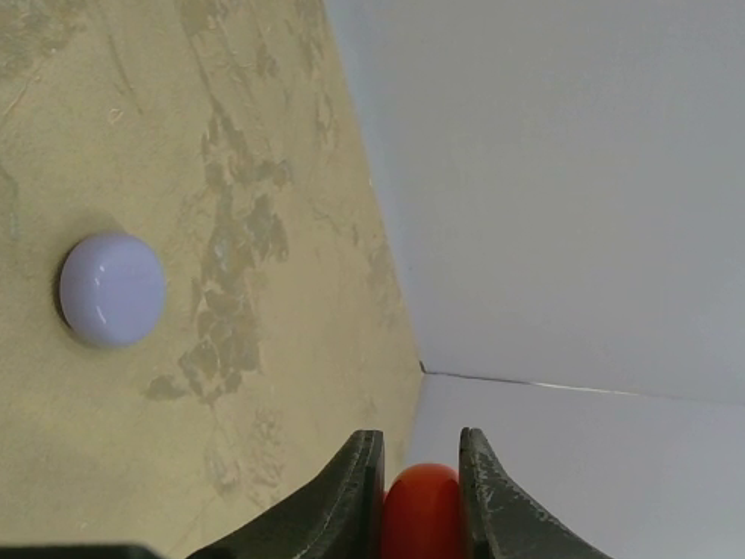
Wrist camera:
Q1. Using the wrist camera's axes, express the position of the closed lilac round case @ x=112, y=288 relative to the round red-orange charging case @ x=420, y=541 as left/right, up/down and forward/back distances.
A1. 13.4 cm left, 6.6 cm up, 11.3 cm forward

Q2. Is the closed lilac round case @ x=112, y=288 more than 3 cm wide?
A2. yes

